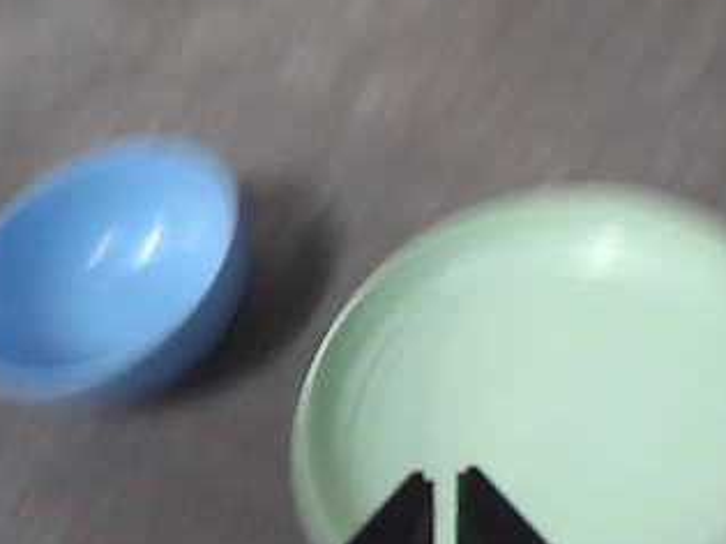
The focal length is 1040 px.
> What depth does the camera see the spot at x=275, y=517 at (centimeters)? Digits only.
42.1
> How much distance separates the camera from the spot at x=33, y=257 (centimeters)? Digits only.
51.3
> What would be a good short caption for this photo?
A blue bowl sits beside a pale green dish on a grey-brown surface.
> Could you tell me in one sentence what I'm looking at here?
A blurry close-up shows a tilted blue bowl on the left and a pale green, shallow round dish on the right, resting on a grey-brown surface, with two dark gripper tips at the bottom edge.
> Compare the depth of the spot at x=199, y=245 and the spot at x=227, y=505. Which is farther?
spot at x=199, y=245
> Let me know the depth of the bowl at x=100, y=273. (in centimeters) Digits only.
52.5
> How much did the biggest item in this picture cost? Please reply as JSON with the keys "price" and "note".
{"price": null, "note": "The price can't be told from the photo."}
